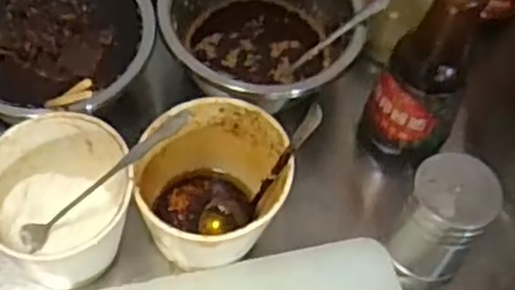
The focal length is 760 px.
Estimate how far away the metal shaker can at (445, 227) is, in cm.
57.4
